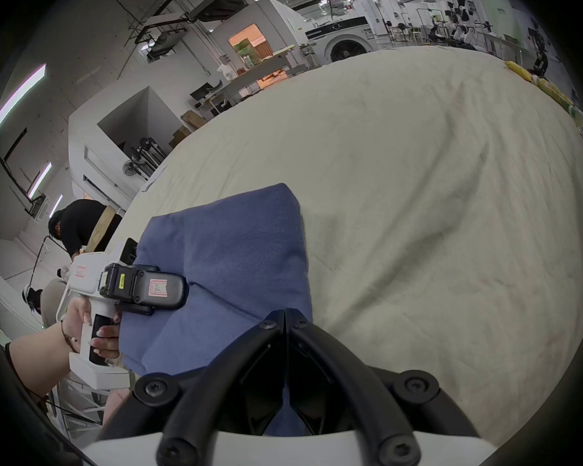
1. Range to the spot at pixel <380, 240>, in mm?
110 millimetres
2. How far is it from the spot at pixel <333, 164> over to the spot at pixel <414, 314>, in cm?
14.4 centimetres
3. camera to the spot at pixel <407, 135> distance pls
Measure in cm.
14.2 centimetres
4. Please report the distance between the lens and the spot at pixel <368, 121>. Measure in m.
0.182 metres
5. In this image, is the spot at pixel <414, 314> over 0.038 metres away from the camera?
Yes
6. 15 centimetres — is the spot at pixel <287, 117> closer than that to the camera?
No
